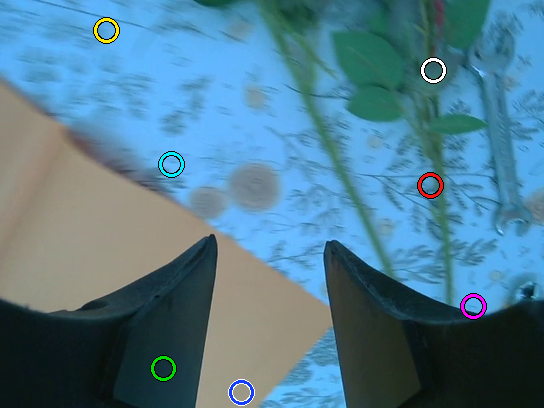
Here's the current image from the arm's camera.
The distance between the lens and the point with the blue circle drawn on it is 31.1 centimetres.
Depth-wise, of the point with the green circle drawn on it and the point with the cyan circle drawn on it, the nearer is the point with the green circle drawn on it.
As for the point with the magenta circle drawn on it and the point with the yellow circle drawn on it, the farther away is the point with the magenta circle drawn on it.
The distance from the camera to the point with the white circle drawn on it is 23.0 centimetres.
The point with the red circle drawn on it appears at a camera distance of 25.3 centimetres.
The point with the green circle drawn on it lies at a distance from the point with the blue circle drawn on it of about 27.0 centimetres.
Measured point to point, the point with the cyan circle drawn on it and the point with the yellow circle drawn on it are 10.5 centimetres apart.
